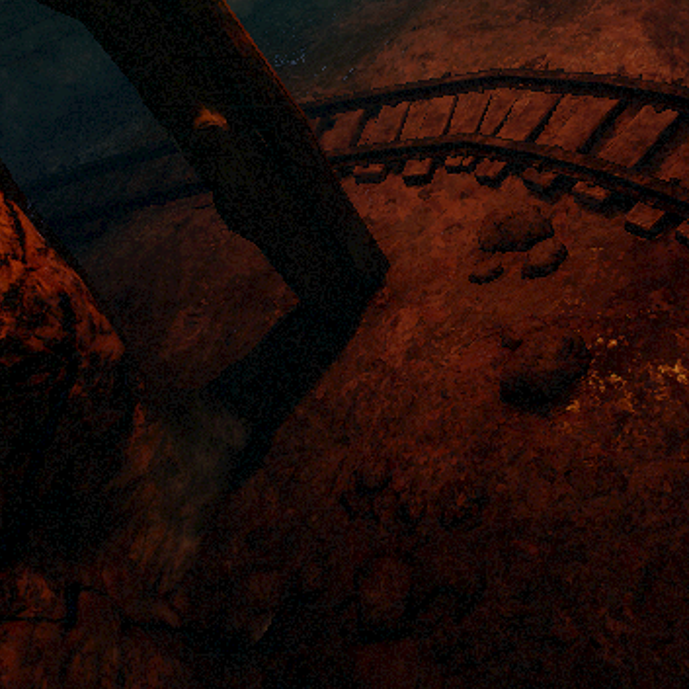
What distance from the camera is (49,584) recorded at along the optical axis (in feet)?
7.88

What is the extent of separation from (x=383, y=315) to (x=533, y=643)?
1907 mm

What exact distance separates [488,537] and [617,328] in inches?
44.3

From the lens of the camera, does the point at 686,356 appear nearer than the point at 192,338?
Yes

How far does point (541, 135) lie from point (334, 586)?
296 centimetres

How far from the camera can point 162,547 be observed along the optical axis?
3207 mm

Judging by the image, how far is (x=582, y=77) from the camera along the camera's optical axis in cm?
376

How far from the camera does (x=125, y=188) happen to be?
6.04m

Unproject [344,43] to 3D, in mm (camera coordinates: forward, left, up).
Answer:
(6123, -16, 3090)

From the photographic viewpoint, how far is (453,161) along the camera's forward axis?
4.02 meters

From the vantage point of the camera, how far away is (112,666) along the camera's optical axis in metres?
2.51

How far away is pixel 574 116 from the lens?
3720mm

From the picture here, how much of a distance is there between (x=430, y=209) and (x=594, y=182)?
43.5 inches

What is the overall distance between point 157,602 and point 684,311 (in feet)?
8.90

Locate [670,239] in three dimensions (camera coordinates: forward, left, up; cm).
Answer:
(299, -170, 54)

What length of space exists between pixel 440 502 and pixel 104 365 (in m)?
1.46

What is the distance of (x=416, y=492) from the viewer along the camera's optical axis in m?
2.80

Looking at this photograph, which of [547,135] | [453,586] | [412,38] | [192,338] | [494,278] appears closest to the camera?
[453,586]

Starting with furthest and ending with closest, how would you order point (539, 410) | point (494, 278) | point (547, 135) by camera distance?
1. point (547, 135)
2. point (494, 278)
3. point (539, 410)

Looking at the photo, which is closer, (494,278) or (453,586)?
(453,586)

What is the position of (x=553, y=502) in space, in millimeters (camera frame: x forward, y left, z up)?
(2469, -839, -614)

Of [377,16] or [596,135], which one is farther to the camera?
[377,16]

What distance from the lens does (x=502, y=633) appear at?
2370mm
